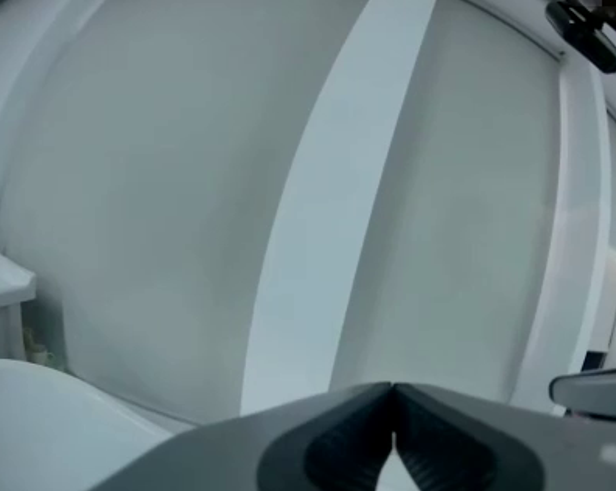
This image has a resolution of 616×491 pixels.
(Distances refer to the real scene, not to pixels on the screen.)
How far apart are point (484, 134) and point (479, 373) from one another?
93.4 cm

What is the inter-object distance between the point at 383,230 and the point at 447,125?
46.0cm

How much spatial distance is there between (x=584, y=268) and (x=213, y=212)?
4.275ft

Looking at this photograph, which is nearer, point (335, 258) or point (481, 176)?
point (335, 258)

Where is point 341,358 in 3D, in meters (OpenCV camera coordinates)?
(0.088, 0.346, 0.669)

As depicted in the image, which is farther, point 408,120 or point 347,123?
point 408,120

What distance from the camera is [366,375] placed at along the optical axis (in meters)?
0.662

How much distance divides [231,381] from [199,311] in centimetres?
23.7

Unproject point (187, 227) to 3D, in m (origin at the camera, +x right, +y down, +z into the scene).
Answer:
(-0.363, -0.056, 0.718)

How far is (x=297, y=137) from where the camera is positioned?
0.711 meters

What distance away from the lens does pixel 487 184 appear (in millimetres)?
663

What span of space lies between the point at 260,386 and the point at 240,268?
0.330 m

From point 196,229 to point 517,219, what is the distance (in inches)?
43.55

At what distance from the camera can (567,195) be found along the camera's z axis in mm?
602

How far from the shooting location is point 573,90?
581 millimetres

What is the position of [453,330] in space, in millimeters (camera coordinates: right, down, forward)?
(478, 289, 649)

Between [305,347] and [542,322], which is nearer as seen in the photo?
[305,347]

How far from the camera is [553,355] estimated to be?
1.646ft

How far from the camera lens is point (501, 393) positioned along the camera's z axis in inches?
24.40

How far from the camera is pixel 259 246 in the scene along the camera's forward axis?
70.3cm

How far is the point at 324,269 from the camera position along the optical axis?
0.511m
